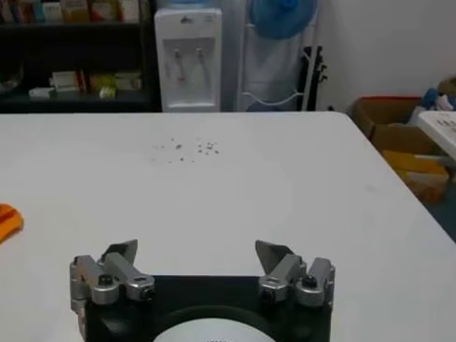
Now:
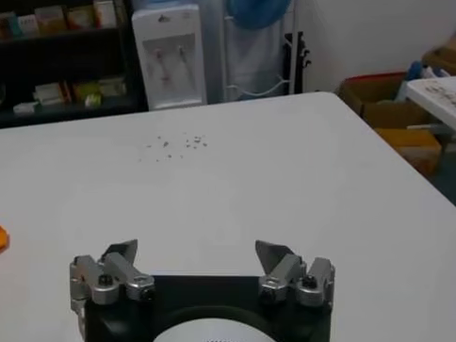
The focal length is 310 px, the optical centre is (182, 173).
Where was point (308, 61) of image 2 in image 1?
[324, 77]
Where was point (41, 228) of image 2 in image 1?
[54, 216]
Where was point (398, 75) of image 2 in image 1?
[412, 100]
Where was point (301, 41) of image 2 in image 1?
[320, 56]
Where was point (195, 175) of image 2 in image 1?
[205, 181]
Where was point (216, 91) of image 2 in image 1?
[230, 97]
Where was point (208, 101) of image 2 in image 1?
[221, 106]
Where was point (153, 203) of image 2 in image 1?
[162, 203]
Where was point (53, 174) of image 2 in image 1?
[67, 164]
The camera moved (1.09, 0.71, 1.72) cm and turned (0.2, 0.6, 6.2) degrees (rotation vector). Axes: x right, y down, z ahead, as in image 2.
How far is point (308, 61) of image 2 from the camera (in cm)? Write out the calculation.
Same point in image 1: (324, 77)
Lens distortion: small
Without the rotation = (324, 77) rotated by (-0.2, -0.6, -6.2) degrees = (309, 64)
Disparity in y = 64 - 61 = 3 px, too small to triangulate
Depth ≈ 176.4 cm
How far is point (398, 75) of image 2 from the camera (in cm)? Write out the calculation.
Same point in image 1: (412, 100)
Lens distortion: small
Without the rotation = (412, 100) rotated by (-0.2, -0.6, -6.2) degrees = (398, 78)
Disparity in y = 78 - 75 = 3 px, too small to triangulate
Depth ≈ 177.3 cm
